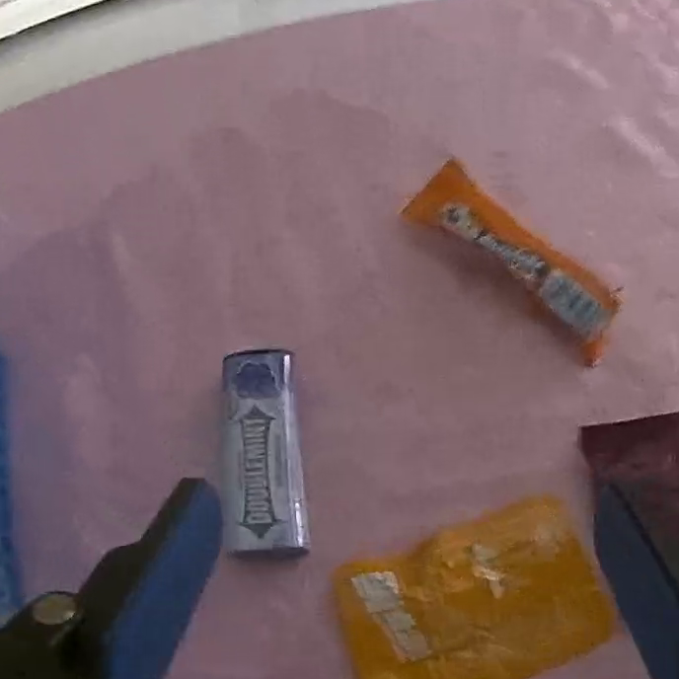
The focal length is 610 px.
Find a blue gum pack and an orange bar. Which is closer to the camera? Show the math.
Blue gum pack: at (264, 454), depth ≈ 20.3 cm
Orange bar: at (514, 259), depth ≈ 24.9 cm
Comparison: 20.3 < 24.9
Closer: blue gum pack
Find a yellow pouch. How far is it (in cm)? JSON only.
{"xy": [472, 606], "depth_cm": 19.3}
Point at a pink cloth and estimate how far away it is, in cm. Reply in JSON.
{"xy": [592, 85], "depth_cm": 35.7}
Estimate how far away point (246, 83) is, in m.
0.35
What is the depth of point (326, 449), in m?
0.23
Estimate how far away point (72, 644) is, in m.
0.06
